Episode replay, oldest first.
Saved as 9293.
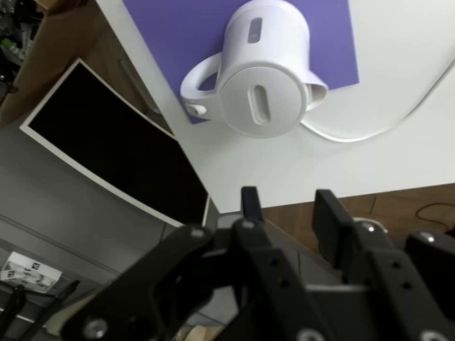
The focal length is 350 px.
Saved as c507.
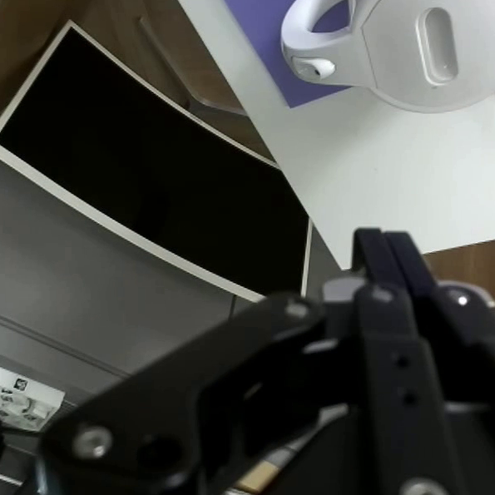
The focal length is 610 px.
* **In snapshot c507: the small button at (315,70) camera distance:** 443 mm
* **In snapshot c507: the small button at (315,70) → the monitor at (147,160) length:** 912 mm
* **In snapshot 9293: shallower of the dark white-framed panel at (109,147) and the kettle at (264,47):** the kettle
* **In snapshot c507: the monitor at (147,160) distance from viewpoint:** 1305 mm
